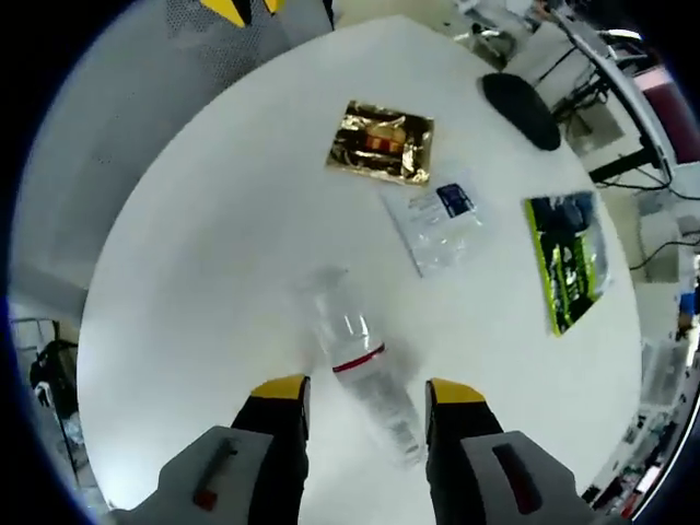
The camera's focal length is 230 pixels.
Is the surface at <478, 144> at less than 340mm from the camera? (yes/no)
=> Yes
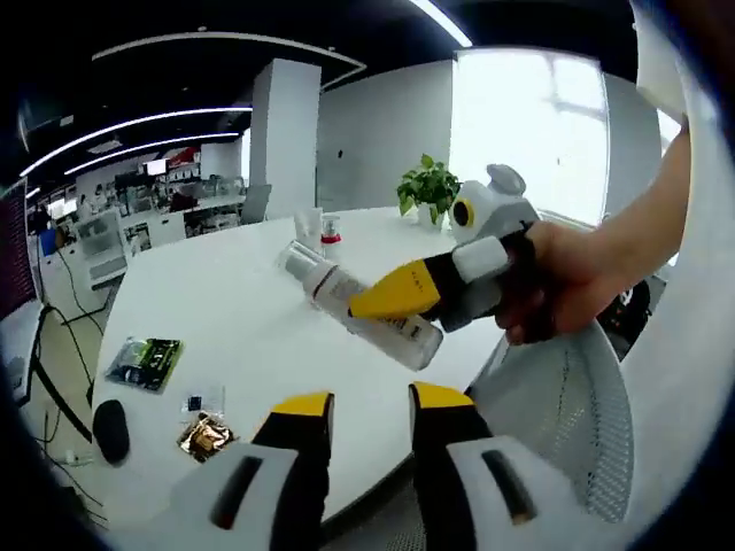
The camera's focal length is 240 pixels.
Is the surface at <450, 178> at less than 2700mm from the camera? (yes/no)
=> Yes
